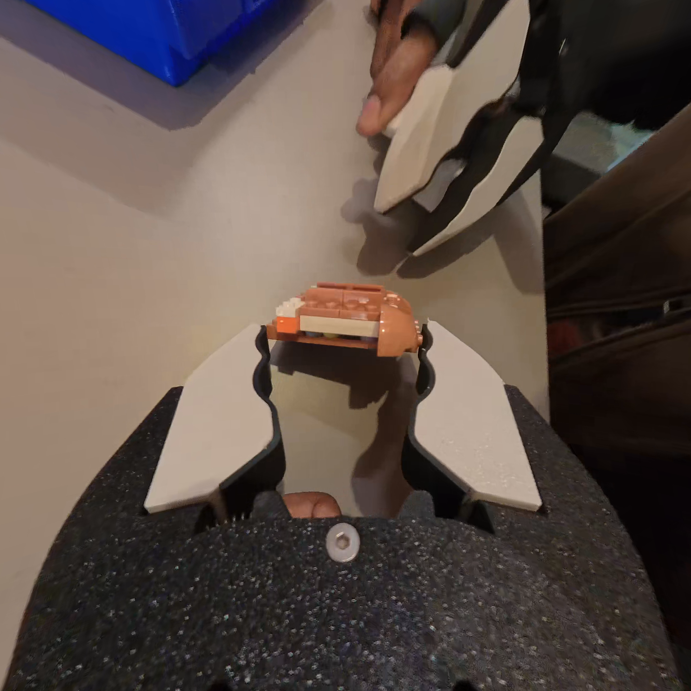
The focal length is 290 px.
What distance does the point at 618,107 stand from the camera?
0.24 metres

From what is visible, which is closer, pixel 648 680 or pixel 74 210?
pixel 648 680

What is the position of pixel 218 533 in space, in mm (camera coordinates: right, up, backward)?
(-22, -33, -51)

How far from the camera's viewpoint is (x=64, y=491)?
0.11 meters

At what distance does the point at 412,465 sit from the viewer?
0.07 meters

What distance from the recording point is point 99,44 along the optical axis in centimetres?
17.6

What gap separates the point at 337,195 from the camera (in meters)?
0.19

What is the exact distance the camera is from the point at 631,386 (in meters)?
0.18

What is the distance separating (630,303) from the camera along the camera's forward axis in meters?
0.20

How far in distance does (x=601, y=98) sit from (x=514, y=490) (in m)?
0.35

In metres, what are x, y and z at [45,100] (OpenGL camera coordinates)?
(-0.163, 0.133, -0.158)

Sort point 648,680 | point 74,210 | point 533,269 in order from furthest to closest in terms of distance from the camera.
point 533,269, point 74,210, point 648,680

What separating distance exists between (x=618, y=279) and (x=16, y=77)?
0.39 m

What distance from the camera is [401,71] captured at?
0.427ft

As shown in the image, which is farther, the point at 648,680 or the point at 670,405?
the point at 670,405

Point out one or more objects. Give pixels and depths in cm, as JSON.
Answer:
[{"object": "orange lego build", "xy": [342, 323], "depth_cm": 11.5}, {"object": "desk", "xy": [112, 299], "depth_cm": 13.8}]

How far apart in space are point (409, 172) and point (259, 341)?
100mm

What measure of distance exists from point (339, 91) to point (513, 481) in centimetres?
27.4
